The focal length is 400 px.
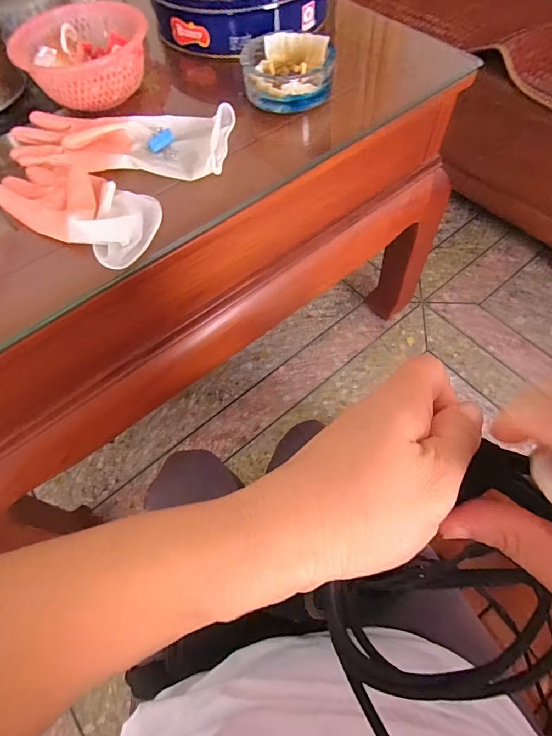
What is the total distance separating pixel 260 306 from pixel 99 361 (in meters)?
0.260

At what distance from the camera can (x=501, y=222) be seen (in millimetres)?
1261

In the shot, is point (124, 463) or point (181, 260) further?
point (124, 463)

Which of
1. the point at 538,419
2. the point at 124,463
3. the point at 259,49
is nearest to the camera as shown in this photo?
the point at 538,419

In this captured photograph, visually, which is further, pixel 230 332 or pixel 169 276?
pixel 230 332

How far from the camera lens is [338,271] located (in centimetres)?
71.9

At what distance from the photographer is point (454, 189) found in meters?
1.273

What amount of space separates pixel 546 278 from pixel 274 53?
1010 mm

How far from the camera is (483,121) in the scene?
106.3 centimetres

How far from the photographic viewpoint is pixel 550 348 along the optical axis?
3.439 feet

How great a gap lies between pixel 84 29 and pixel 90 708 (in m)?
1.166

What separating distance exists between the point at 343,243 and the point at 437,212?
0.259 m

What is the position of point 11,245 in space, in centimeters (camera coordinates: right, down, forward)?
(-35.7, -16.5, 53.9)

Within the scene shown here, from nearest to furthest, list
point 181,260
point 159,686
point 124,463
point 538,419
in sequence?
point 538,419
point 159,686
point 181,260
point 124,463

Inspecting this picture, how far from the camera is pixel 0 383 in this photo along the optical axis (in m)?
0.448

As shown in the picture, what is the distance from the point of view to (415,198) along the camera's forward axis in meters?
0.739

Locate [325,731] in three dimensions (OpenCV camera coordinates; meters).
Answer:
(0.031, 0.227, 0.249)

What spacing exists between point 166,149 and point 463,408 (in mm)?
509

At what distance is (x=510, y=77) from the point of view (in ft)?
2.959

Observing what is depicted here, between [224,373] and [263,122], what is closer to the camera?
[263,122]

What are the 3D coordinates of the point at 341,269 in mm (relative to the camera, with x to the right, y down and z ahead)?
(118, -178, 719)

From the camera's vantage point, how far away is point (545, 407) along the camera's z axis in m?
0.128

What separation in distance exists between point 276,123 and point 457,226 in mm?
900
